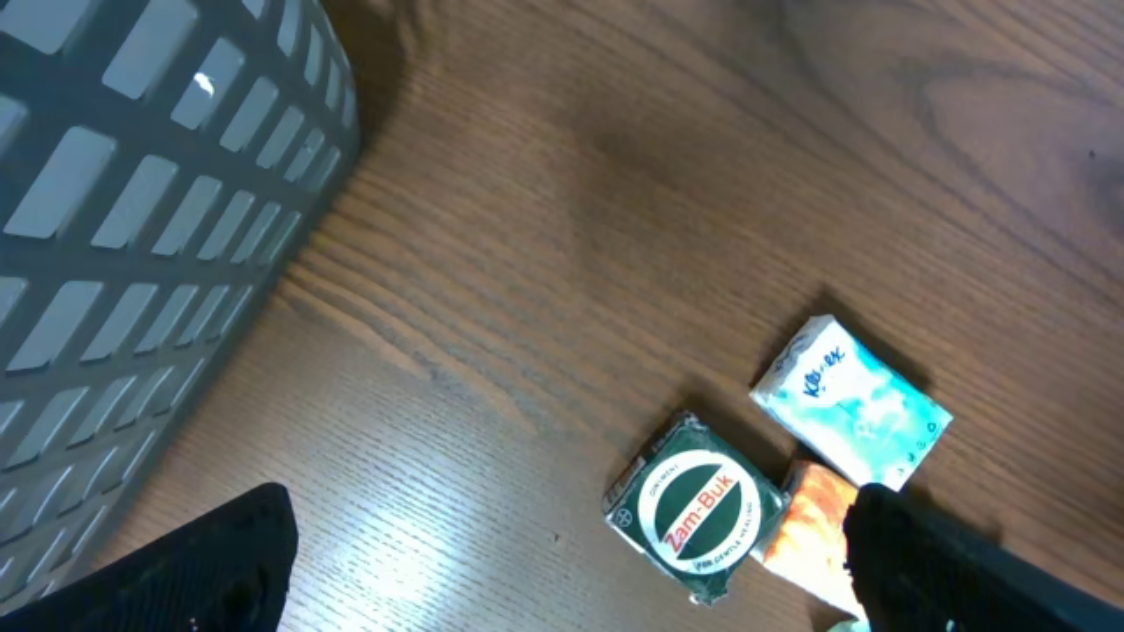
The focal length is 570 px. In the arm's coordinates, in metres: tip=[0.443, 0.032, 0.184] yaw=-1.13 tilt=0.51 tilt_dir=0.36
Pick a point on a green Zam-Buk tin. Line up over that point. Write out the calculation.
Green Zam-Buk tin: at (692, 506)
Spot straight below the gripper: (547, 404)
Error right in the picture ~ 0.067 m
Error up in the picture ~ -0.043 m
Picture right, in the arm's axes = (cos(yaw), sin(yaw)) = (cos(-1.13), sin(-1.13)) = (0.427, -0.904)
Picture up, in the arm's axes = (-sin(yaw), cos(yaw)) = (0.904, 0.427)
Move = error right * picture right + error up * picture up = 0.067 * (0.427, -0.904) + (-0.043) * (0.904, 0.427) = (-0.010, -0.079) m
Goal = tip + move = (0.443, 0.032) + (-0.010, -0.079) = (0.433, -0.047) m
Length of the move = sqrt((-0.010)**2 + (-0.079)**2) = 0.080 m
Lined up to begin with (within 0.02 m)? 0.080 >= 0.02, so no
